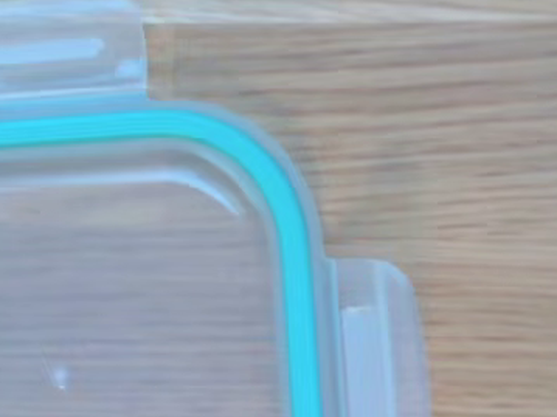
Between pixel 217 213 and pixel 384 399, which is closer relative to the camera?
pixel 384 399

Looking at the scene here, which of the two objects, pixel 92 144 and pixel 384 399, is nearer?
pixel 384 399

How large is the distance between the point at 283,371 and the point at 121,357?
0.04 m

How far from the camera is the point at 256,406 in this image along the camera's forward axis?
22.3cm

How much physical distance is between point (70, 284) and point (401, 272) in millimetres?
83

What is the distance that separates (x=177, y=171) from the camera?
0.23m

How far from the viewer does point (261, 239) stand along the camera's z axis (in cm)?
22.4

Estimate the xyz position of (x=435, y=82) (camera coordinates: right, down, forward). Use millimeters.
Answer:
(37, -30, 219)

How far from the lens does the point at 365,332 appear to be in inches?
8.08

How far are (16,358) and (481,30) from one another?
138 mm

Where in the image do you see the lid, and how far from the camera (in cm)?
[69, 334], 23.0 cm

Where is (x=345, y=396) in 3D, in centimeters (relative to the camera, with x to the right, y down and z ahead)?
(1.5, 4.2, 21.0)

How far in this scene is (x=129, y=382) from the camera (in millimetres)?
228

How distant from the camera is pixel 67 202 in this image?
0.758ft

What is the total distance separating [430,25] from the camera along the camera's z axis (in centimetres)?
21.9

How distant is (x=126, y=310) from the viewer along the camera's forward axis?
0.749 feet

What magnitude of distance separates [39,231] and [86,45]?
4.8 centimetres
